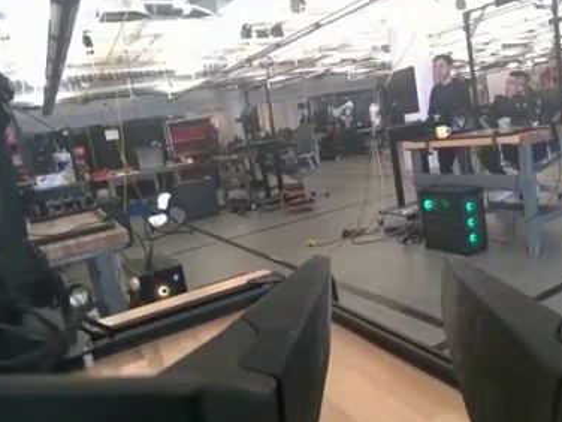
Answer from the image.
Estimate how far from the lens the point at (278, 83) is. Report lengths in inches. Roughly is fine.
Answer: 196in
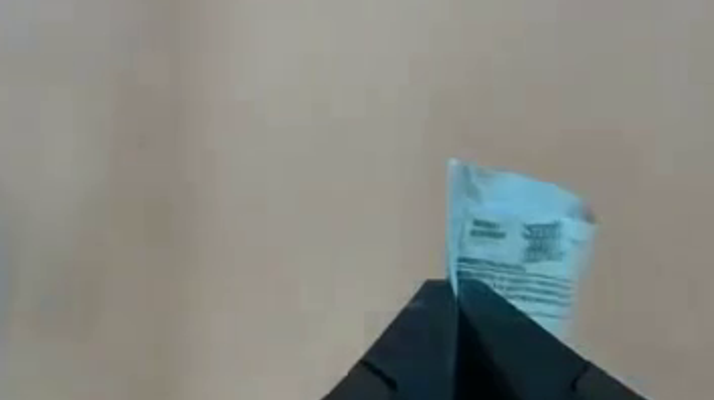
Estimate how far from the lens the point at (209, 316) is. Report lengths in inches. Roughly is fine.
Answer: 9in
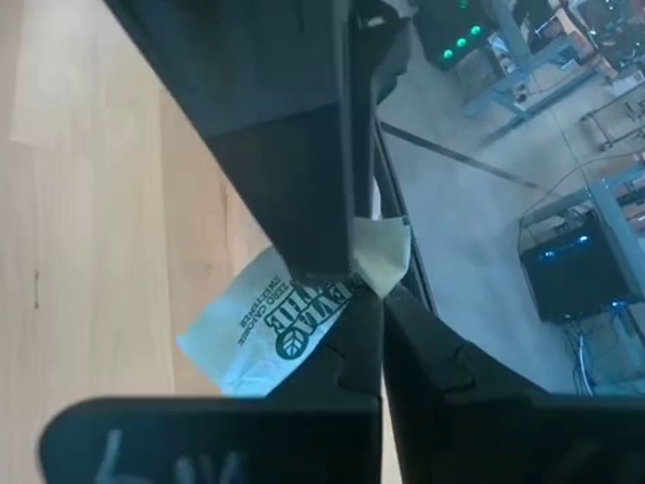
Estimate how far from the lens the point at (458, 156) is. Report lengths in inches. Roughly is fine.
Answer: 107in
